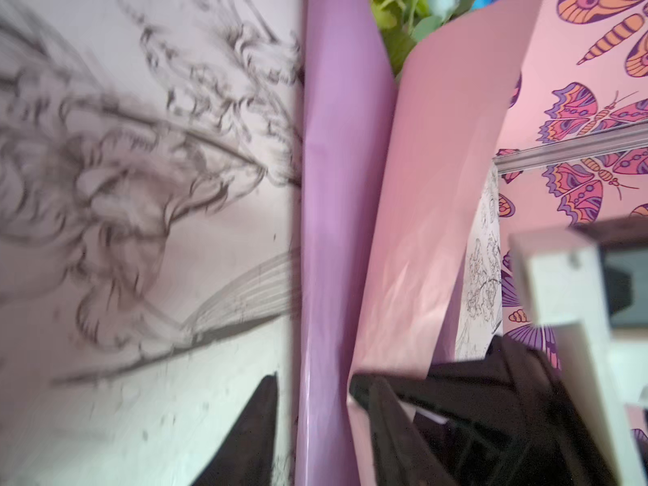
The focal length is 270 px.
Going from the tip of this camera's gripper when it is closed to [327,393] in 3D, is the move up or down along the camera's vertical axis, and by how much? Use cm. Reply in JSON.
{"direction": "down", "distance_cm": 3.4}

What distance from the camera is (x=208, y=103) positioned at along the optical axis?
0.443 ft

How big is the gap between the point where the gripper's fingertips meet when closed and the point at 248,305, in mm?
66

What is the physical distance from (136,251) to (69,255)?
2.0cm

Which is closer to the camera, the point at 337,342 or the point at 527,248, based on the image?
the point at 527,248

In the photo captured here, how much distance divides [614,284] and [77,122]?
193mm

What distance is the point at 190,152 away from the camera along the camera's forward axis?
12.8 cm

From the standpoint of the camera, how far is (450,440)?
14.9 centimetres

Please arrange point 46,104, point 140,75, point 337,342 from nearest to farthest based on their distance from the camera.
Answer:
point 46,104 < point 140,75 < point 337,342

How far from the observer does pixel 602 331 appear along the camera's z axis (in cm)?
9.4

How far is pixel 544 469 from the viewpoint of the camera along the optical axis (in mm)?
114

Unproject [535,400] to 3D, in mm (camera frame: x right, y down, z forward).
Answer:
(99, 69, 129)

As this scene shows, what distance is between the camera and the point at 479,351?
459 mm

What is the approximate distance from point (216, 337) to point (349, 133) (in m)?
0.135

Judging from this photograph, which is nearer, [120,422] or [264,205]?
[120,422]

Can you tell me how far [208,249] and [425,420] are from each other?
0.502 feet

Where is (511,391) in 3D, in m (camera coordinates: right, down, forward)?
(0.089, 0.066, 0.132)

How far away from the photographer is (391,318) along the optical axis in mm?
151

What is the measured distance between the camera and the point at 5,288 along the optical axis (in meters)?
0.084

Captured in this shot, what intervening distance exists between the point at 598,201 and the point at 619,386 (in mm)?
690

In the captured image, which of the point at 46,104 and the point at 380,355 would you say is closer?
the point at 46,104

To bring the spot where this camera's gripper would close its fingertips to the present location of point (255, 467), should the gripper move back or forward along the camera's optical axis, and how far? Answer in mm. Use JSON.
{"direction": "back", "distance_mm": 27}

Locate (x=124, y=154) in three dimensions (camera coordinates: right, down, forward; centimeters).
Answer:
(-8.0, -3.3, 10.8)

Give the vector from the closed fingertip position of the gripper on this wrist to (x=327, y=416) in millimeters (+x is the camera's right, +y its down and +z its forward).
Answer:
(3, 47, 68)

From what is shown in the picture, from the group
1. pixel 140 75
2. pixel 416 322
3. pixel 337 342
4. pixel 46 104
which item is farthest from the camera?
pixel 337 342

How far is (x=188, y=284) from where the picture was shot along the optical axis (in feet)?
0.408
